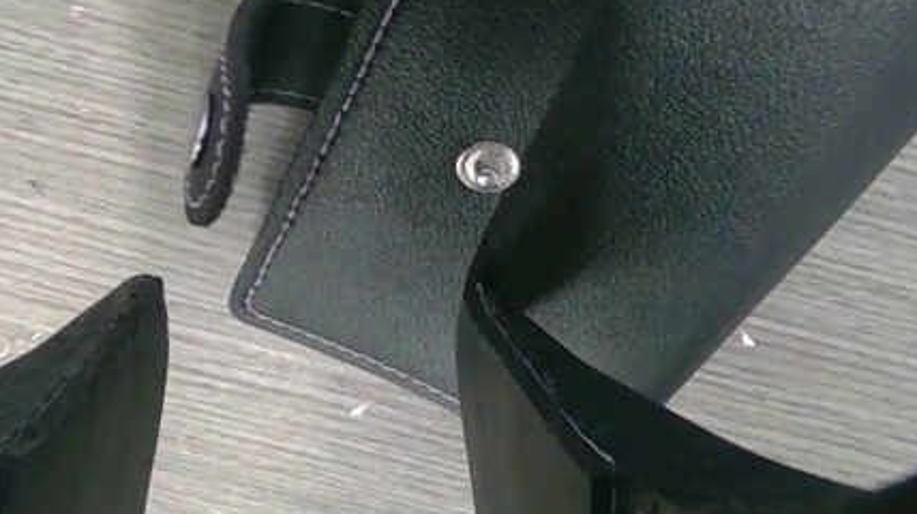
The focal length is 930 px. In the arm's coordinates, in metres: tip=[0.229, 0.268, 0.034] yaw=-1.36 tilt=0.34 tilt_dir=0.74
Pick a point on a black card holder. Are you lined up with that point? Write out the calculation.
Black card holder: pixel (673, 16)
Going straight down, the gripper lands at: (313, 293)
Gap right in the picture ≈ 0.046 m
Gap up in the picture ≈ 0.053 m
Picture right, in the arm's axes = (cos(yaw), sin(yaw)) = (cos(-1.36), sin(-1.36)) = (0.209, -0.978)
Picture up, in the arm's axes = (-sin(yaw), cos(yaw)) = (0.978, 0.209)
Move = gap right × picture right + gap up × picture up = 0.046 × (0.209, -0.978) + 0.053 × (0.978, 0.209) = (0.061, -0.034) m
New position = tip + move = (0.229, 0.268) + (0.061, -0.034) = (0.290, 0.234) m
Distance to move = √(0.061² + (-0.034)²) = 0.070 m
Lined up (within 0.02 m)? 0.070 ≥ 0.02, so no
